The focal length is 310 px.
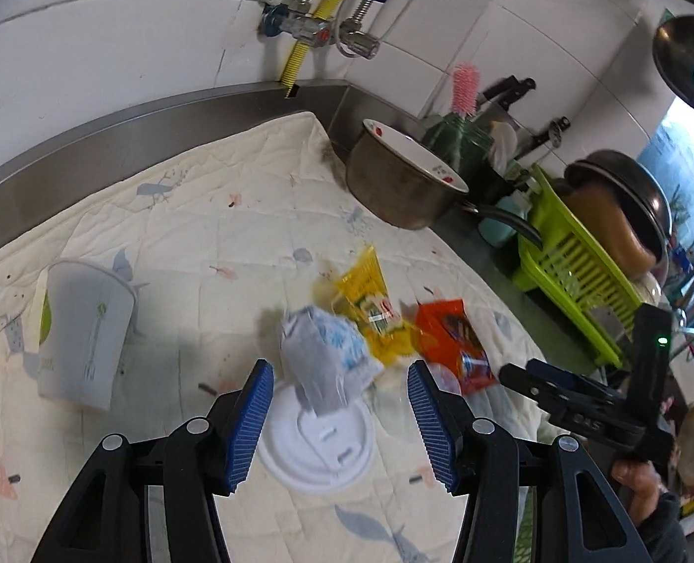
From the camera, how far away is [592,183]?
15.35 inches

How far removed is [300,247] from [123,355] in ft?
0.674

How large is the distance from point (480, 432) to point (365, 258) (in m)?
0.207

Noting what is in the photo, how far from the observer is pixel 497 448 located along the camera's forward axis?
0.064 m

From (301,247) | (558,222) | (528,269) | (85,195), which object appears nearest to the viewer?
(85,195)

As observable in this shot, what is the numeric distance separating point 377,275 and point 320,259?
9.2 cm

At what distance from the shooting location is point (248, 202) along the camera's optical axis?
331 millimetres

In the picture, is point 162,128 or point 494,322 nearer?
point 162,128

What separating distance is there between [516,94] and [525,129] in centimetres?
8.8

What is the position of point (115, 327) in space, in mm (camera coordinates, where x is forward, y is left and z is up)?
(148, 143, -28)

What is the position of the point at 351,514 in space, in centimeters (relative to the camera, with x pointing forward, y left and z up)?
(17.2, -0.5, -16.6)

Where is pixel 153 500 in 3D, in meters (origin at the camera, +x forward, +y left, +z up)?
(0.125, 0.121, -0.137)

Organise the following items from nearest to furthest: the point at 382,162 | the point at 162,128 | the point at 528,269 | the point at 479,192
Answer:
the point at 162,128, the point at 382,162, the point at 528,269, the point at 479,192

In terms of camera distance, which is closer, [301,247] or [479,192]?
[301,247]

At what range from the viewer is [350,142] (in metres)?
0.538

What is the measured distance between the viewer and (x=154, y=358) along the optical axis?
18.5cm

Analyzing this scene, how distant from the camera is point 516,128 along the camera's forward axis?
0.580m

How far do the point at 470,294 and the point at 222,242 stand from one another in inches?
12.58

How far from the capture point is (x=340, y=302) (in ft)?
0.802

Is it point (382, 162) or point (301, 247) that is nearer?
point (301, 247)

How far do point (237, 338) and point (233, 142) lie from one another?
228mm

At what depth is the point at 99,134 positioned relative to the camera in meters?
0.152

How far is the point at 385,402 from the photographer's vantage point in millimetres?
244
